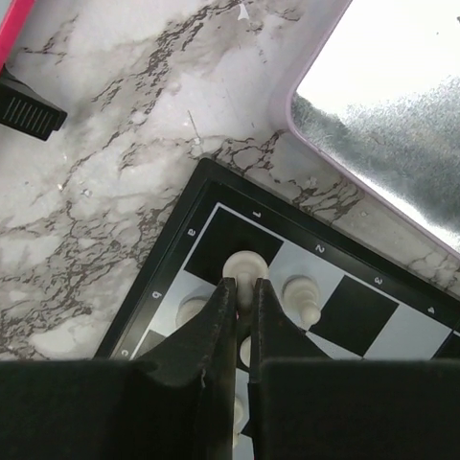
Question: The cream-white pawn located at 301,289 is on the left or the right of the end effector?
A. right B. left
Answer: A

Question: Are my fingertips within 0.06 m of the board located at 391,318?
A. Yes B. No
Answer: B

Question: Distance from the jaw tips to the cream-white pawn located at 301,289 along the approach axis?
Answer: 1.5 cm

